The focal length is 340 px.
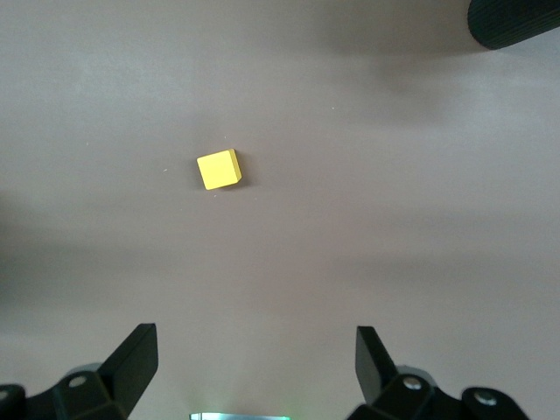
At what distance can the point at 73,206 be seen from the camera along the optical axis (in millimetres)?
562

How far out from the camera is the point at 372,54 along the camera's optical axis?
0.500 m

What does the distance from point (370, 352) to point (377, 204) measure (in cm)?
44.9

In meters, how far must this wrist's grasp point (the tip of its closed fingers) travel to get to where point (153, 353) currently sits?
0.049

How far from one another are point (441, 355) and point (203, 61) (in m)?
0.642

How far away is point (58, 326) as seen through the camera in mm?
615

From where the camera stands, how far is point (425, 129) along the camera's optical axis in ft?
1.714

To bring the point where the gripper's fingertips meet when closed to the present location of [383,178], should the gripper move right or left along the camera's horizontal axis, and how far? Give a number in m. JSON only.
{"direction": "right", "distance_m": 0.173}

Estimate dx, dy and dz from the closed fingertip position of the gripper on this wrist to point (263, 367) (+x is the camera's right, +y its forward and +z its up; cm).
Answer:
(-2.3, 46.0, -23.0)

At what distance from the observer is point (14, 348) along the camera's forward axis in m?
0.627

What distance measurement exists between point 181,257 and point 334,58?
404 mm

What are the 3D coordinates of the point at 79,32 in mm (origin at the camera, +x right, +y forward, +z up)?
(-304, 502, 267)

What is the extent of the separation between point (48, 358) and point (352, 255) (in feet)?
1.956

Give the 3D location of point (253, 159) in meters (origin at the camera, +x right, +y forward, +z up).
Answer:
(-0.046, 0.539, 0.082)

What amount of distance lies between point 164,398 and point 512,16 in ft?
2.663

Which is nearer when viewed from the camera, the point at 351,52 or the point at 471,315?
the point at 351,52

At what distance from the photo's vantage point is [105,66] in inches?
20.15

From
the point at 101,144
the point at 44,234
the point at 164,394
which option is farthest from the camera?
the point at 164,394

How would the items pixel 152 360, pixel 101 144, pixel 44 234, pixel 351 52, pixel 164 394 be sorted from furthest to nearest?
pixel 164 394, pixel 44 234, pixel 101 144, pixel 351 52, pixel 152 360

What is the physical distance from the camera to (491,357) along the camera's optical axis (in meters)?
0.606

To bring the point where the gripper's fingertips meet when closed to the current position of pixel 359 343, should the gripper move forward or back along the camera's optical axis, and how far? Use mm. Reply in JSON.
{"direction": "back", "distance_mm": 21}

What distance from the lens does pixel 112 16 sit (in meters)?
0.496

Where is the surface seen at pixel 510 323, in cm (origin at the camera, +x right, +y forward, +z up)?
(40.1, 58.9, -19.7)

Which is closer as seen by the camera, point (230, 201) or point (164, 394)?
point (230, 201)

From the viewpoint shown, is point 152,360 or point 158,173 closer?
point 152,360

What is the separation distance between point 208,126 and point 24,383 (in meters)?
0.608

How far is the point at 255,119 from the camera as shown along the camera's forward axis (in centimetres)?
52.5
